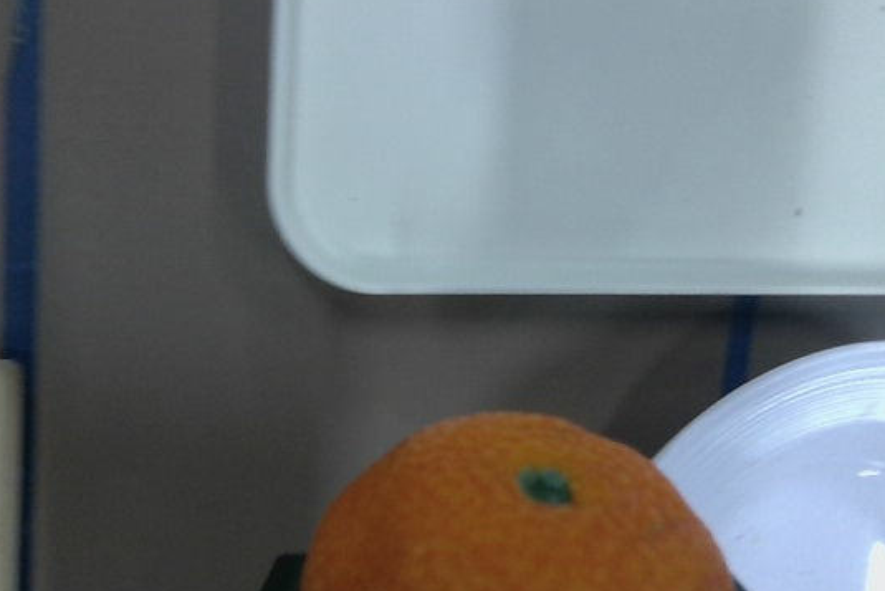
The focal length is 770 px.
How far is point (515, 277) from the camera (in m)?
0.248
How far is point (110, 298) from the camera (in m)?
0.225
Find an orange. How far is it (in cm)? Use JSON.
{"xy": [513, 560], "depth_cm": 11.1}
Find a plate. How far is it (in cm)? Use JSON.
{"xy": [818, 472], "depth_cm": 27.1}
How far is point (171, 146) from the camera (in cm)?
22.3
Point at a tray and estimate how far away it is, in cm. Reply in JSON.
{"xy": [616, 101], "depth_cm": 24.9}
